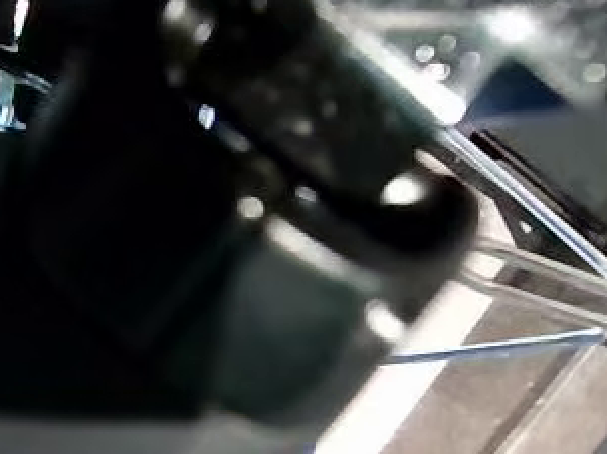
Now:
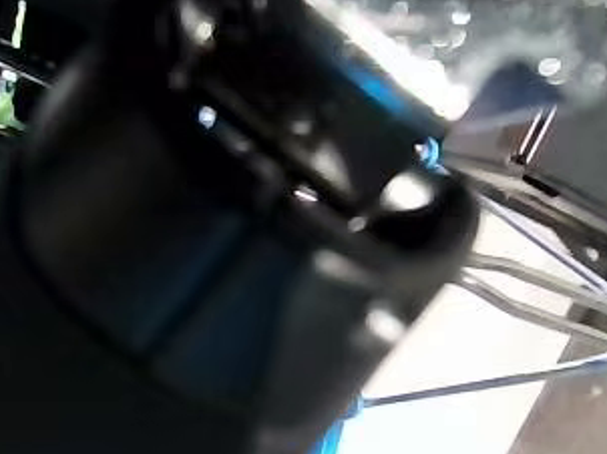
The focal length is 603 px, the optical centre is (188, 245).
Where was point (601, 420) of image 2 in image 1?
[507, 378]
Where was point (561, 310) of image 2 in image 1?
[490, 276]
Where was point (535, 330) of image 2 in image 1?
[463, 291]
